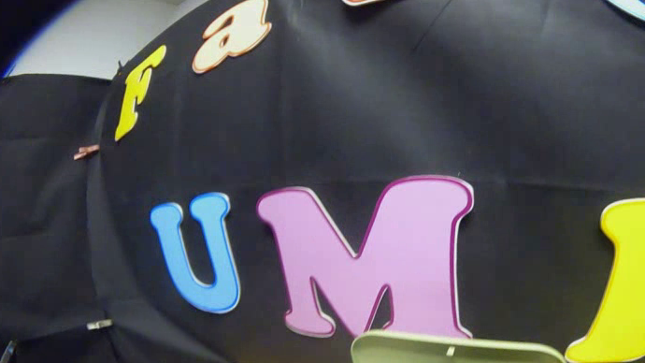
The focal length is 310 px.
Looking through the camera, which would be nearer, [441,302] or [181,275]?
[441,302]

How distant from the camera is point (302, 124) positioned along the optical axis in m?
0.463

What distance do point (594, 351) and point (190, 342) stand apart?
43.64 inches

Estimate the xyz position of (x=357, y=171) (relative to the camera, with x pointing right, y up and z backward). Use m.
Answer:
(0.047, 0.016, -0.416)

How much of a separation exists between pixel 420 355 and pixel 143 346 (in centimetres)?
108.5

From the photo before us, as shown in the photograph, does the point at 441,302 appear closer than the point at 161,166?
Yes

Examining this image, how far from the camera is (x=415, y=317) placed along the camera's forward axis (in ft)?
1.239

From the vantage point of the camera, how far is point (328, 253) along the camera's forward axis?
1.471 feet

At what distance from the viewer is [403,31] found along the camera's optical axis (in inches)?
14.64

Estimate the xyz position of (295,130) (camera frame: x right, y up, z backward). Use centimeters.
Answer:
(-4.4, 9.2, -47.0)

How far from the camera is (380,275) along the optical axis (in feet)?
1.324

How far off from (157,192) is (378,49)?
632 millimetres

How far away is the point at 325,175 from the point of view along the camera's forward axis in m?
0.444

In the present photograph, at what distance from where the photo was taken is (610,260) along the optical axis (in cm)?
22.6

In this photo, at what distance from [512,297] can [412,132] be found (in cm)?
27.7

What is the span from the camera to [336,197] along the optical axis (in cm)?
43.5

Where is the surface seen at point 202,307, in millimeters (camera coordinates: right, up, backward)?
(-331, -338, -683)

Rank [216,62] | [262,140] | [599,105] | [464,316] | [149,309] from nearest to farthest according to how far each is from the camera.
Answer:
[599,105] < [464,316] < [262,140] < [216,62] < [149,309]

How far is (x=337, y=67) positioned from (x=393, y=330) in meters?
0.461

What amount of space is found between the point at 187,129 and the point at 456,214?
58.4 centimetres

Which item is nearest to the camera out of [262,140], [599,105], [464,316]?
[599,105]

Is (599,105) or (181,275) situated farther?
(181,275)

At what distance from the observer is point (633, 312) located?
0.193 m
